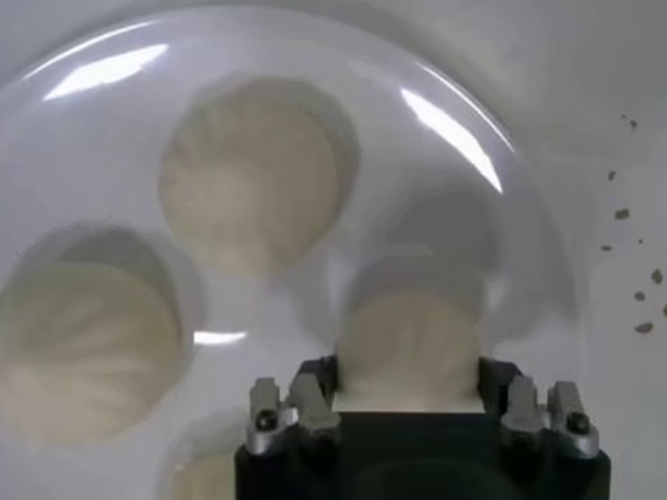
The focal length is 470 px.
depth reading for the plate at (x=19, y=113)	22 centimetres
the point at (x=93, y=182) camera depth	23 centimetres
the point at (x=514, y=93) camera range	24 centimetres
